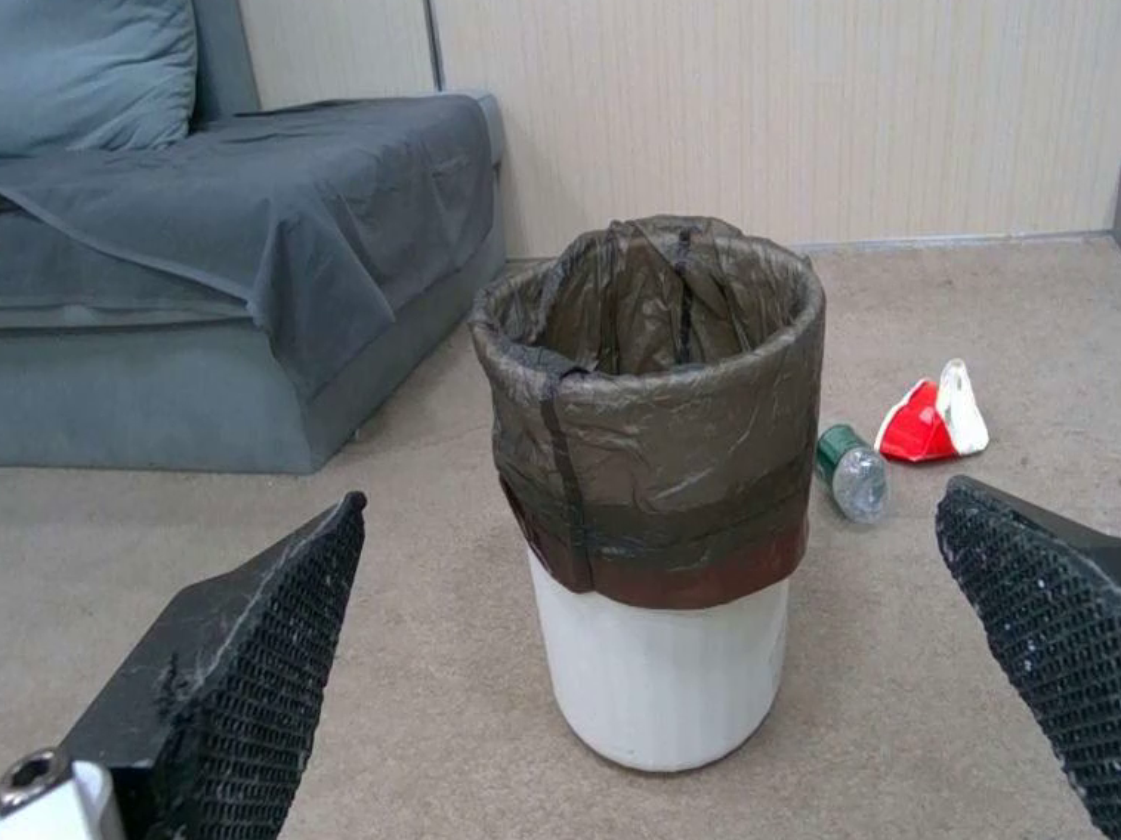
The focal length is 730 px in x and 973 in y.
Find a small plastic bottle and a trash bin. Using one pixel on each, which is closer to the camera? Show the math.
Small plastic bottle: pixel (852, 471), depth ≈ 78.3 cm
Trash bin: pixel (657, 485), depth ≈ 43.5 cm
Depths: 43.5 < 78.3
Closer to the camera: trash bin
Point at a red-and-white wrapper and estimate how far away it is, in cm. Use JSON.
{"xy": [933, 417], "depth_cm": 87.7}
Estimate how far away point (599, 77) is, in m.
1.488
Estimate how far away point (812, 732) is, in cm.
57.0
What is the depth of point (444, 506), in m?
0.908
